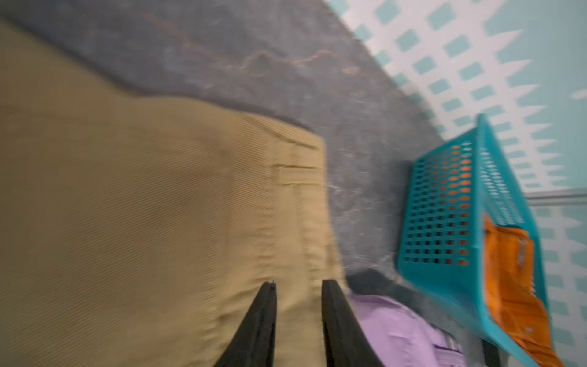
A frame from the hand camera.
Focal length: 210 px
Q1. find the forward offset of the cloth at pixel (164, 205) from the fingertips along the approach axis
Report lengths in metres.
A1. Estimated 0.049 m.

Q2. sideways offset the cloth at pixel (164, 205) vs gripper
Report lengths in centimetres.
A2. Probably 8.5 cm to the left.

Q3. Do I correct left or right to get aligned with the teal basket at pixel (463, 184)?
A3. That's right.

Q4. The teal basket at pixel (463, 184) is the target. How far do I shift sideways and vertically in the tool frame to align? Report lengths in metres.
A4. It's 0.218 m to the right and 0.039 m down in the gripper's frame.

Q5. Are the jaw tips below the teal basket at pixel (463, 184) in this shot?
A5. Yes.

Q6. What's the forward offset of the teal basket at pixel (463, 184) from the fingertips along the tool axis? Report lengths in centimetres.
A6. Something like 17.2 cm.

